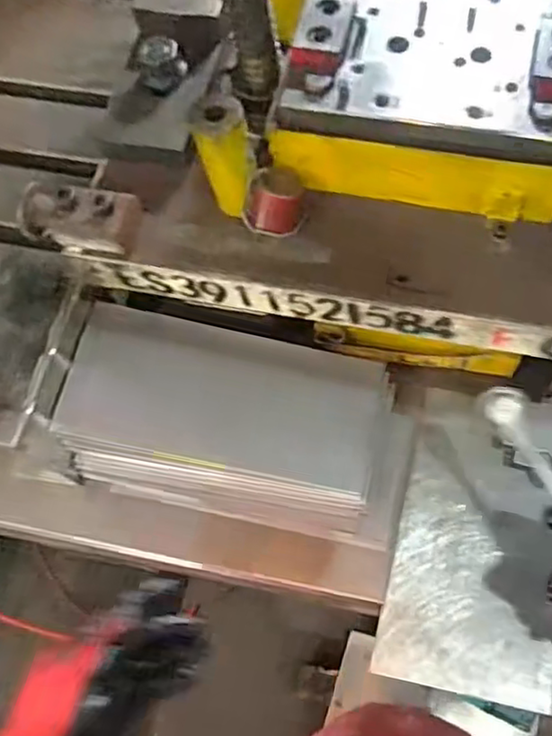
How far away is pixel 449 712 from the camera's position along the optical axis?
1187 millimetres

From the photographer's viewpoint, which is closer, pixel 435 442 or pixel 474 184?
pixel 474 184

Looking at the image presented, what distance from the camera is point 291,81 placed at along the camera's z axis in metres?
0.52

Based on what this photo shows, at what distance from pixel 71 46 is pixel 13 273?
599 mm

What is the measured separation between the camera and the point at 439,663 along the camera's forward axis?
1.705 feet

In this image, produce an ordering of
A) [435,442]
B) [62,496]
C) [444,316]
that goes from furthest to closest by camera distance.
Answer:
1. [62,496]
2. [435,442]
3. [444,316]

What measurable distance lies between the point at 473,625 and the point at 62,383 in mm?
398

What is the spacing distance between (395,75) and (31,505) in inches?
25.21

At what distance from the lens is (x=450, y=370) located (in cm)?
60.1

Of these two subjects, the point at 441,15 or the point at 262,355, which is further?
the point at 262,355

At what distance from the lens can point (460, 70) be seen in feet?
1.62

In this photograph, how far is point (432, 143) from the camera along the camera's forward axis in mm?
491

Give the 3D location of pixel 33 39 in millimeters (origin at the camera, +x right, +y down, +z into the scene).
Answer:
(-331, -459, 995)

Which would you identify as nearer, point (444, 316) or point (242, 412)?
point (444, 316)

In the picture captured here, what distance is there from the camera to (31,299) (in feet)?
1.85

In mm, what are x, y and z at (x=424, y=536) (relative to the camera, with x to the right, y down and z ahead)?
(133, 150, 567)

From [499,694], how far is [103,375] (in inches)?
16.77

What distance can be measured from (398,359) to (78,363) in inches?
11.02

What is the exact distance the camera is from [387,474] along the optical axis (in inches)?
22.96

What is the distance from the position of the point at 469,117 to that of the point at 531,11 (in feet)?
0.40

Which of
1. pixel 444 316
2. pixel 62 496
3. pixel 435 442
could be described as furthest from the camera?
pixel 62 496

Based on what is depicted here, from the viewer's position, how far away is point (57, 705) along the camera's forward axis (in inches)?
16.53

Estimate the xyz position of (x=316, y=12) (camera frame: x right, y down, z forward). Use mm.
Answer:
(35, -276, 523)
